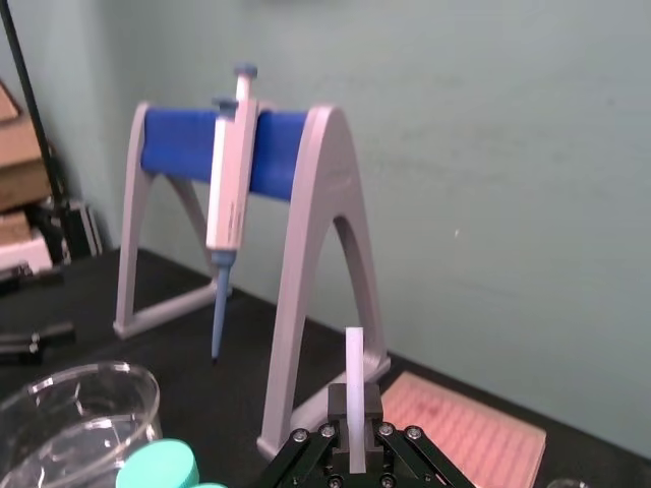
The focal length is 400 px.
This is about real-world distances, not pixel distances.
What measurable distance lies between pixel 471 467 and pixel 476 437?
26 mm

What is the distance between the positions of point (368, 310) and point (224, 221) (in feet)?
0.523

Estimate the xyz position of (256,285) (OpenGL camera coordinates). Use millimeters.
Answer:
(-184, -88, -1015)

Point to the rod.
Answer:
[354, 377]

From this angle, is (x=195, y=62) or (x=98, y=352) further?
(x=195, y=62)

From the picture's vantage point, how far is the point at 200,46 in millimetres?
884

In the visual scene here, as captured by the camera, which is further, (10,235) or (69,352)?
(10,235)

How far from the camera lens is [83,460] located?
23.8cm

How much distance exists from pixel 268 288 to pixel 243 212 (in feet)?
2.219

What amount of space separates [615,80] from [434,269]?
0.362m

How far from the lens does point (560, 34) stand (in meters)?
0.489

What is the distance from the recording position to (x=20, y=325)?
528 mm

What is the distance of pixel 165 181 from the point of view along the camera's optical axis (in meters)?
1.151

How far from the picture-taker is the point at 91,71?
121.3 centimetres

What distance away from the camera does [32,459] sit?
0.766 ft

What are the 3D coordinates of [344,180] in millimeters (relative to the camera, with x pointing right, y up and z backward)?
(11, 53, -304)

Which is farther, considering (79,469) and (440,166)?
(440,166)

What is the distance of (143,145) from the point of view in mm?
453
